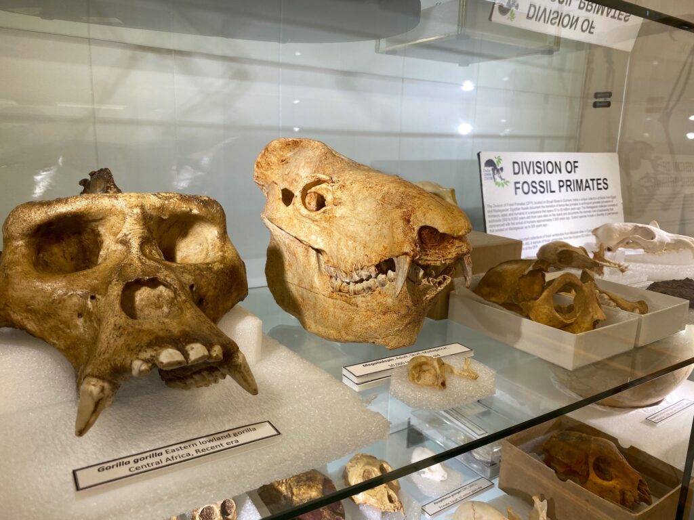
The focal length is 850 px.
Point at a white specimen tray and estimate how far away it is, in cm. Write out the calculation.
Pixel: (543, 334)
Endpoints: (448, 311), (631, 348)
Size in the image = sqrt((631 - 448)**2 + (348 - 311)**2) = 187 px
Actual size ~ 15.6 cm
Distance from the camera = focal length * actual size / size in the image = 850 * 15.6 / 187 = 70.9 cm
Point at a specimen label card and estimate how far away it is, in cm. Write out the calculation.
Pixel: (172, 454)
Endpoints: (74, 479), (274, 427)
Size in the image = sqrt((274 - 74)**2 + (479 - 427)**2) = 207 px
Actual size ~ 11.8 cm
Distance from the camera = focal length * actual size / size in the image = 850 * 11.8 / 207 = 48.5 cm
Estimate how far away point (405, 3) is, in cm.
87.3
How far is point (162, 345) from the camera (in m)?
0.47
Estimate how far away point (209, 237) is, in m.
0.59
